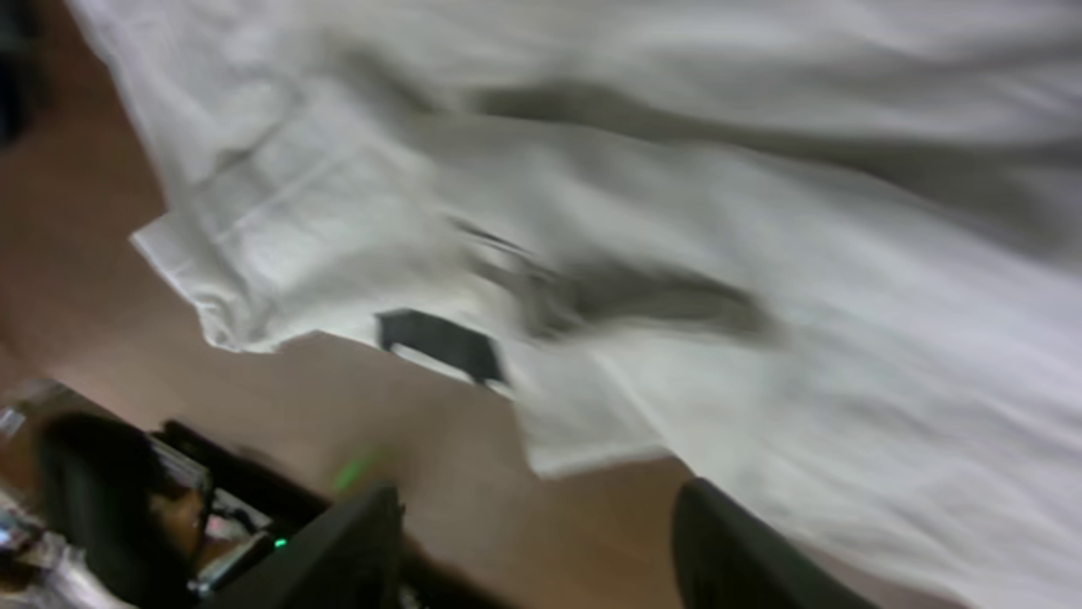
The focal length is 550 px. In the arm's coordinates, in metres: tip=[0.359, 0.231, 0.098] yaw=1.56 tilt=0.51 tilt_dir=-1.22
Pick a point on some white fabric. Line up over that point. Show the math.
White fabric: at (881, 425)
Going straight down, the gripper lands at: (666, 291)
Gap right in the picture ≈ 0.063 m
Gap up in the picture ≈ -0.031 m
Picture right, in the arm's axes = (cos(yaw), sin(yaw)) = (cos(1.56), sin(1.56)) = (0.011, 1.000)
Picture up, in the arm's axes = (-sin(yaw), cos(yaw)) = (-1.000, 0.011)
Move = gap right * picture right + gap up * picture up = 0.063 * (0.011, 1.000) + (-0.031) * (-1.000, 0.011) = (0.032, 0.063) m
Goal = tip + move = (0.359, 0.231) + (0.032, 0.063) = (0.391, 0.294) m
Distance to move = sqrt(0.032^2 + 0.063^2) = 0.071 m
Lined up before moving (within 0.02 m)? 0.071 >= 0.02, so no
